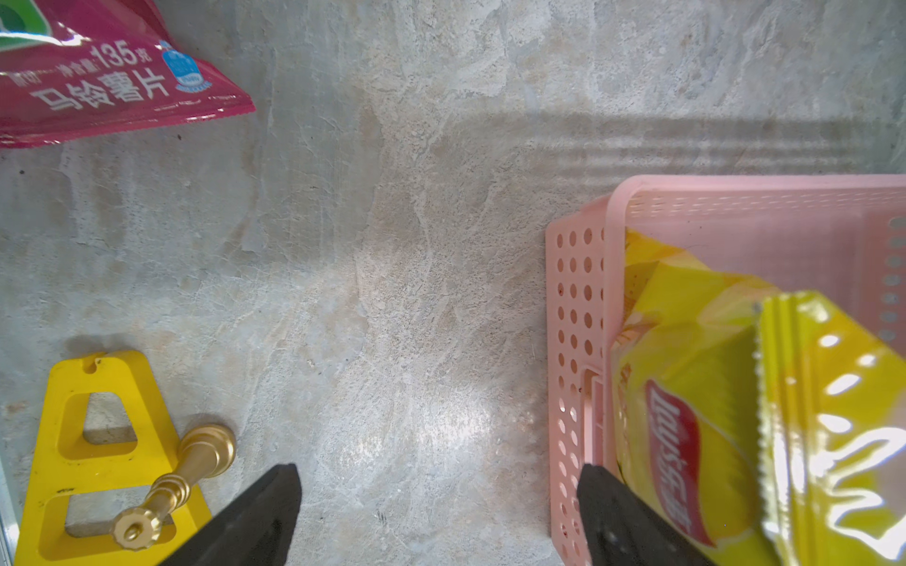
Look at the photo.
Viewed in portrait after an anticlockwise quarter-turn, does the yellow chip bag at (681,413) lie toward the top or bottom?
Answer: top
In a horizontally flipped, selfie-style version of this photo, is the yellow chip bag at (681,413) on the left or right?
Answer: left
